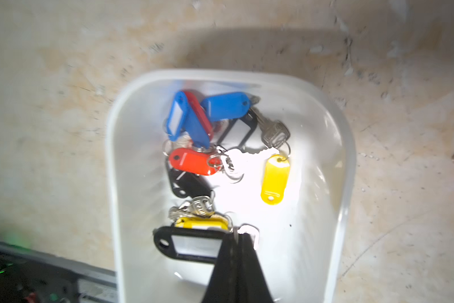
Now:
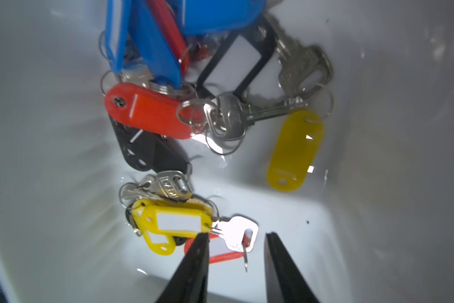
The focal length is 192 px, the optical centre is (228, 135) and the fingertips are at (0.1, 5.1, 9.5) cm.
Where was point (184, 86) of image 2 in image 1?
[211, 146]
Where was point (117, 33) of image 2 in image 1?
[177, 123]
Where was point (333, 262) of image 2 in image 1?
[306, 250]
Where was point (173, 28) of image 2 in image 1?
[205, 118]
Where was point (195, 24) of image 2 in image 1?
[216, 116]
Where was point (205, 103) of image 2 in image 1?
[222, 154]
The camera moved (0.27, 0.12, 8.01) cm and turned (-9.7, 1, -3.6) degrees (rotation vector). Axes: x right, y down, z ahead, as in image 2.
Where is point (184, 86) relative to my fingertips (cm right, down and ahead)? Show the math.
Same point in image 1: (211, 146)
Lens distortion: small, but non-square pixels can throw off triangulation
Estimated depth ≈ 9.6 cm
Right of the camera = (x − centre x) × depth / focal length = (184 − 228) × 9.6 / 192 = -2.2 cm
Down from the camera = (y − centre y) × depth / focal length = (86 − 135) × 9.6 / 192 = -2.4 cm
Offset = (right, down, depth) − fingertips = (-2.2, -2.4, 9.6) − (0.1, 5.1, 9.5) = (-2.3, -7.5, 0.1) cm
Would the fingertips close on that exact spot? no
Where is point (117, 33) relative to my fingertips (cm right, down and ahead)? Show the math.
Same point in image 1: (177, 123)
Lens distortion: small
Without the rotation = (177, 123) rotated by (9.7, -1, 3.6) degrees = (174, 86)
Parallax in x = 174 − 117 = 57 px
Pixels from centre = 174 − 228 = -54 px
Depth = (focal length × move right − pixels from centre × move ahead) / parallax = (192 × 0.27 − (-54) × 8.01) / 57 = (51.84 − (-432.54)) / 57 = 484.38 / 57 = 8.5 cm
Right of the camera ≈ -5.0 cm
Down from the camera ≈ -4.2 cm
Offset = (right, down, depth) − fingertips = (-5.0, -4.2, 8.5) − (0.1, 5.1, 9.5) = (-5.1, -9.3, -1.0) cm
Would the fingertips close on that exact spot? no
